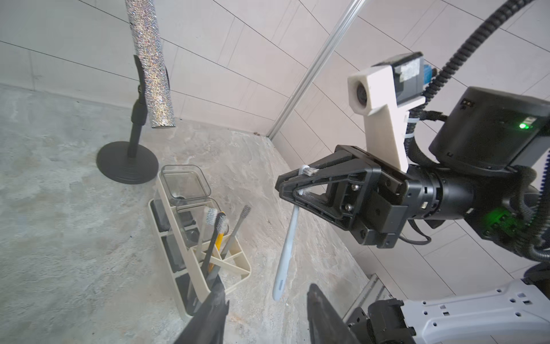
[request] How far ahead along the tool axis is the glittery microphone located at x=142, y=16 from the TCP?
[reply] Approximately 28.6 centimeters
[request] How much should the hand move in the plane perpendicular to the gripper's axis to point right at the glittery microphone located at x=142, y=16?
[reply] Left: 18.0 centimeters; up: 16.2 centimeters
